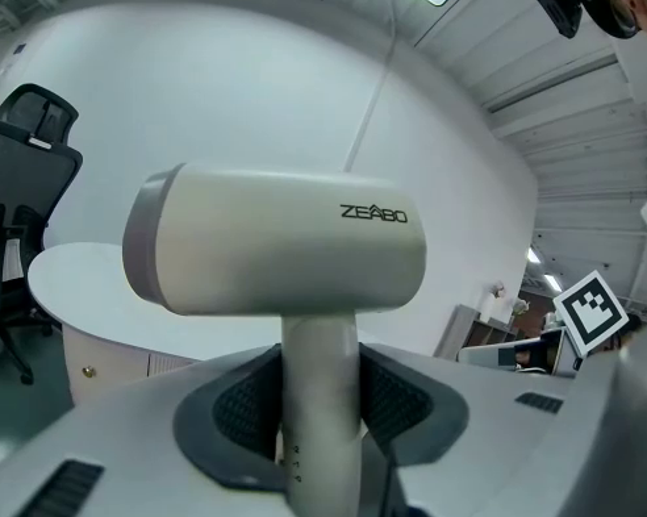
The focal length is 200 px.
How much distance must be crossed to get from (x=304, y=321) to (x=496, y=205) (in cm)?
181.7

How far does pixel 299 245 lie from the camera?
0.08 meters

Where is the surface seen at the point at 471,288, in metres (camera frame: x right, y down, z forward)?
(1.041, 0.222, 1.221)

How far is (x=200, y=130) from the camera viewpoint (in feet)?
2.24

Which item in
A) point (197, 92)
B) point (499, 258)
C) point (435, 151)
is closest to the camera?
point (197, 92)

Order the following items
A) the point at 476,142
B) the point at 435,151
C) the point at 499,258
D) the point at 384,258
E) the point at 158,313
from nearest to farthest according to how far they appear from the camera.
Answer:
the point at 384,258, the point at 158,313, the point at 435,151, the point at 476,142, the point at 499,258

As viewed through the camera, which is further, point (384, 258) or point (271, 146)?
point (271, 146)

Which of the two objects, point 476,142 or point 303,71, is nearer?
point 303,71

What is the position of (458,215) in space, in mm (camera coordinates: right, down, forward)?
(858, -267, 1113)

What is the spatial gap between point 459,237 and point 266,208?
1391 millimetres

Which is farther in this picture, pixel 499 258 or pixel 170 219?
pixel 499 258

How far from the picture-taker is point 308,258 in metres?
0.08

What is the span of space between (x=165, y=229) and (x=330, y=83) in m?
1.16

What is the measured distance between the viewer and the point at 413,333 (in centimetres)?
110.2

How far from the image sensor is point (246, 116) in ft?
2.39

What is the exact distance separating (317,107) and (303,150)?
25.1 centimetres

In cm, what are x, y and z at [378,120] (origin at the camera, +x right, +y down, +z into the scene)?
(29.5, -72.7, 89.7)

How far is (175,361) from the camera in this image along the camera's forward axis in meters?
0.27

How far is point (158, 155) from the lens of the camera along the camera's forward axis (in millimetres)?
645

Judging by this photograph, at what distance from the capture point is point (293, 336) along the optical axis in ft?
0.30

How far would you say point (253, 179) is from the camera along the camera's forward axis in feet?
0.25

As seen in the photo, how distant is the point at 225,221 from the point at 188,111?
104.2 cm
